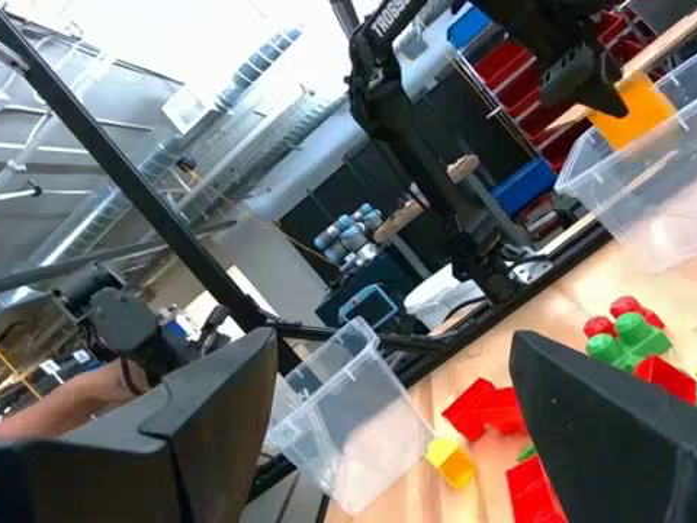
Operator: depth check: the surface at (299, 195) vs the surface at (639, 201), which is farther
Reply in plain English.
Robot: That's the surface at (299, 195).
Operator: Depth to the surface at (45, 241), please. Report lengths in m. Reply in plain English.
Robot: It's 4.30 meters away.
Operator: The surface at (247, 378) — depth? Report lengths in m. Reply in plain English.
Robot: 0.08 meters from the camera.
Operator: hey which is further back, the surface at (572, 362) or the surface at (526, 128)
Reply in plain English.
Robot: The farther one is the surface at (526, 128).
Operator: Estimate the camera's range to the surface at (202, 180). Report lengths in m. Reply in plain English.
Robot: Roughly 4.84 meters from the viewpoint.
